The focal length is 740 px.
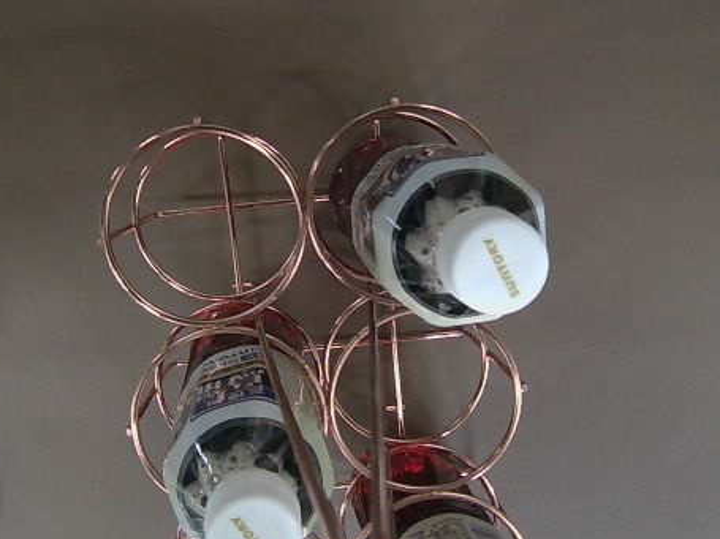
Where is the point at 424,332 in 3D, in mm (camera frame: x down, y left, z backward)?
(38, -39, -444)

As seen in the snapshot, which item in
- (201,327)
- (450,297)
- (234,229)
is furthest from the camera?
(234,229)

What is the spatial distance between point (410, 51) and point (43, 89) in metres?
0.22

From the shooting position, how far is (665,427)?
44.9 centimetres

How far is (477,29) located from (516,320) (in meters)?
0.17

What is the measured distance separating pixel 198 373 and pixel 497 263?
0.18 meters

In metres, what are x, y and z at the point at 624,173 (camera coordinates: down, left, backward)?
(-0.055, -0.149, -0.424)

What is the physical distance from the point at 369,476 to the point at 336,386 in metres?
0.06

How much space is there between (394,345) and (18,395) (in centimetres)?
24.2

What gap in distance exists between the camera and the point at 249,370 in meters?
0.33

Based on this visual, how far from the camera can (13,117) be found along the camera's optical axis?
0.43 meters

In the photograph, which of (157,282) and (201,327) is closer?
(201,327)

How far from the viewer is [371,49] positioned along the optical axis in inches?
16.40

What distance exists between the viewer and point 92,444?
1.527 feet

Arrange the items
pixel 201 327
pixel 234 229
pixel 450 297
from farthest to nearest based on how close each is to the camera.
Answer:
pixel 234 229 → pixel 201 327 → pixel 450 297

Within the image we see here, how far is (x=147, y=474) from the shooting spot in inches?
18.41

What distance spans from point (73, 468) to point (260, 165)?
0.23 meters

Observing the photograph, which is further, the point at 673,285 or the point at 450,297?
the point at 673,285

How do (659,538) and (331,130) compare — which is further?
(659,538)

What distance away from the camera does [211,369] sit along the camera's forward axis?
34.8 centimetres

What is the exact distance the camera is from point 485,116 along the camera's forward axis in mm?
421

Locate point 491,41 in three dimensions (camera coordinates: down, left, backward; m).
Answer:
(-0.127, -0.073, -0.414)

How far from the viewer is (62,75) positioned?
0.42 metres
